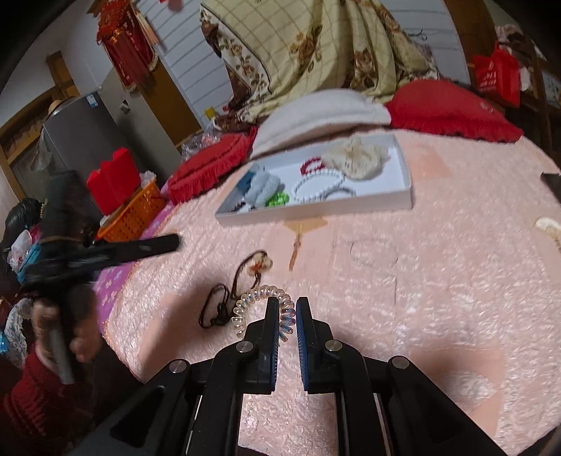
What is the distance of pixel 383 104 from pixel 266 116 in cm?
54.4

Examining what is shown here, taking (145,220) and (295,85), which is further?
(295,85)

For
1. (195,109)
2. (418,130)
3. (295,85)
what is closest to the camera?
(418,130)

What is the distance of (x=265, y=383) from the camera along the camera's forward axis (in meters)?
0.07

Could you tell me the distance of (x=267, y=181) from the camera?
38.5 centimetres

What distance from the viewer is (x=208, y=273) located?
0.33 meters

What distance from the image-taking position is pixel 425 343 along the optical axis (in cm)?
14.2

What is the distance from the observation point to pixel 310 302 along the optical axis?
0.739 feet

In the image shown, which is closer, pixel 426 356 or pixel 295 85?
pixel 426 356

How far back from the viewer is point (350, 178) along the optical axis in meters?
0.34

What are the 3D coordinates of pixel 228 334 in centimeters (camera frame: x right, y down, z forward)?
(-6.4, 10.1, 23.7)

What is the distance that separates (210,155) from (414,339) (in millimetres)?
671

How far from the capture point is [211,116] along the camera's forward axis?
1185 mm

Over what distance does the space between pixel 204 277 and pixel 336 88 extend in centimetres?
97.3

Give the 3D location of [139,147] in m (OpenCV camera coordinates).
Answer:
(-1.322, -0.940, 1.522)

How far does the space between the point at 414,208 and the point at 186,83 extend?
159.4cm

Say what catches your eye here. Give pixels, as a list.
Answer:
- clear spiral hair tie (259, 301)

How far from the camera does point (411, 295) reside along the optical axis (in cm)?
17.8
